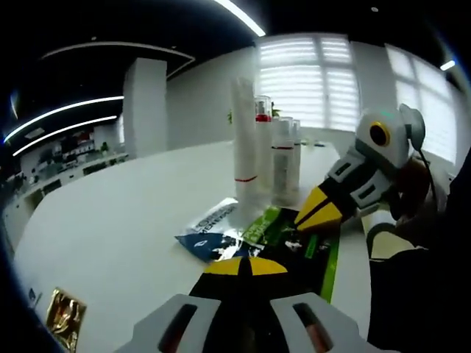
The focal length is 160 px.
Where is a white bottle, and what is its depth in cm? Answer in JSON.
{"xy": [283, 143], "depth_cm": 18.6}
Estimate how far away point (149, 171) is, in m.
0.472
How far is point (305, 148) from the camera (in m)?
0.883
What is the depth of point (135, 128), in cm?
203.1
